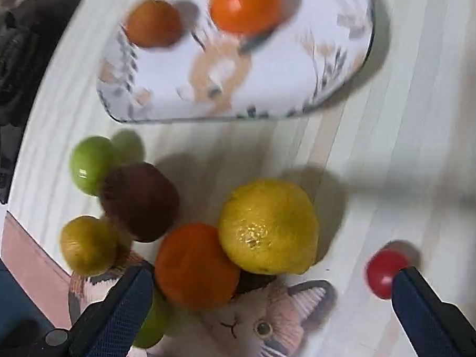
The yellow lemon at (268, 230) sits 6.8 in from the camera.
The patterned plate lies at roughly 10.3 in from the camera.
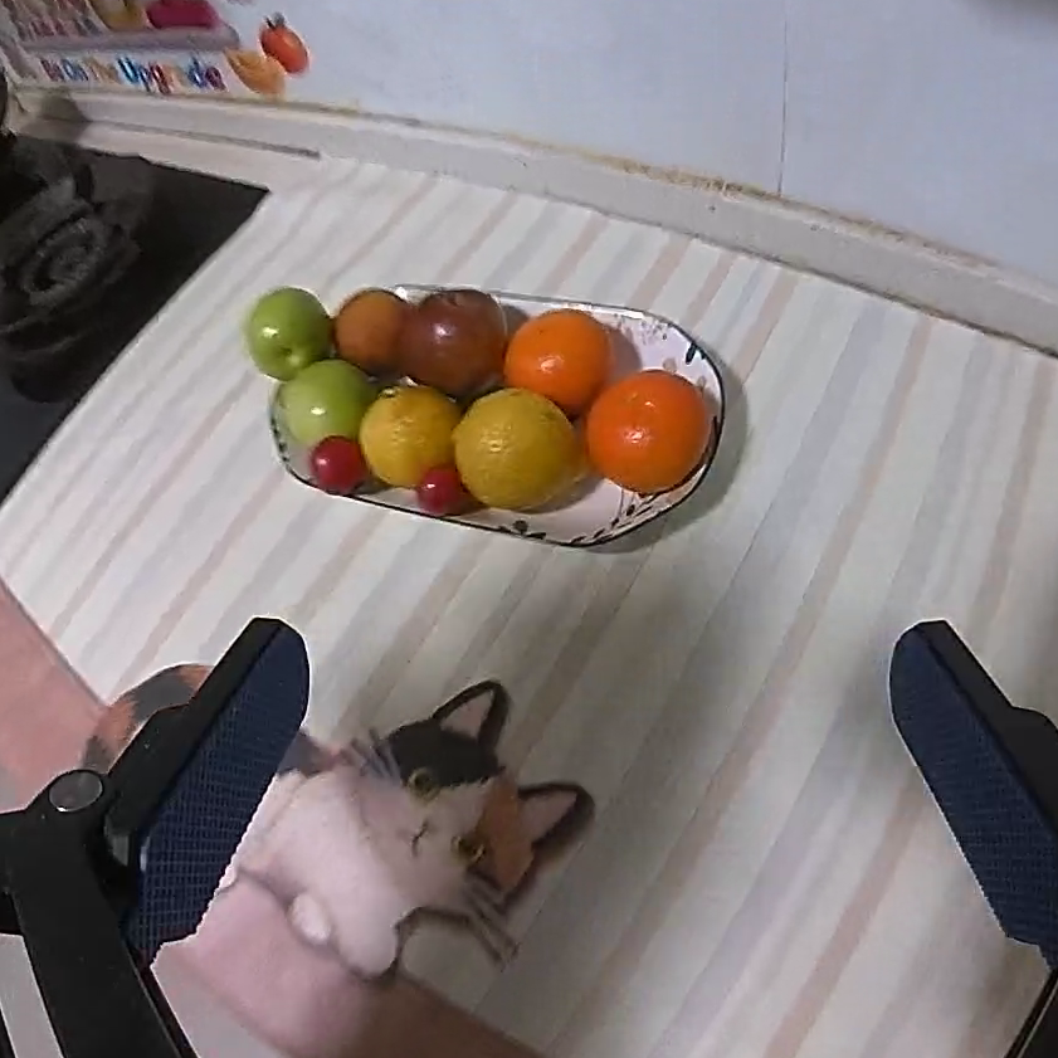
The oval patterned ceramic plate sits 15.4 in from the camera.
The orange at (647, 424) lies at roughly 14.4 in from the camera.
